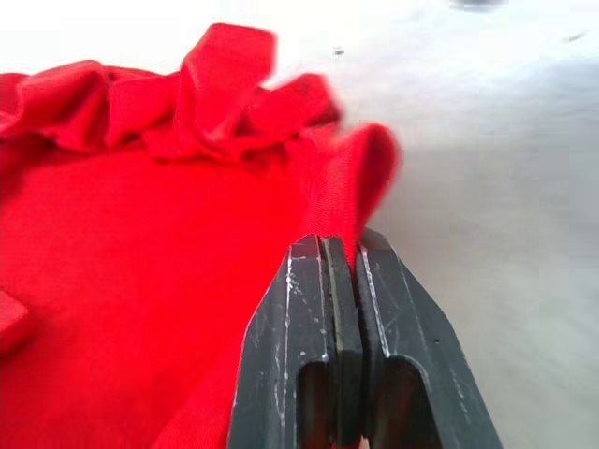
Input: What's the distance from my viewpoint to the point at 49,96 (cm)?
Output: 17.4 cm.
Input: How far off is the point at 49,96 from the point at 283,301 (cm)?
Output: Estimated: 17.7 cm.
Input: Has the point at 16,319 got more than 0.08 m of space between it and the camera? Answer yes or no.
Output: yes
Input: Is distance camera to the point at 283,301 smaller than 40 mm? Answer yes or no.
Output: no
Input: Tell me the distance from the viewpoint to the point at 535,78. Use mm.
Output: The depth is 218 mm.
